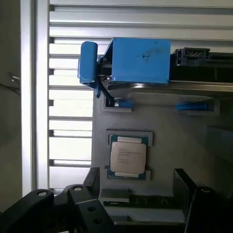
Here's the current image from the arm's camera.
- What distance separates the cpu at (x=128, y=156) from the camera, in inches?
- 9.0 inches
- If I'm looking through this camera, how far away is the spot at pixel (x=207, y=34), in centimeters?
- 23.7 centimeters
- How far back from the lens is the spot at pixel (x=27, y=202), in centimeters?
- 8.6 centimeters
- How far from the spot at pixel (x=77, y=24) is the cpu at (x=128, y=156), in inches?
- 7.0 inches
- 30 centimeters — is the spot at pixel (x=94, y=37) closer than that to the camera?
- yep
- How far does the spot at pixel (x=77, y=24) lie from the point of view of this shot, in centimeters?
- 24.5 centimeters
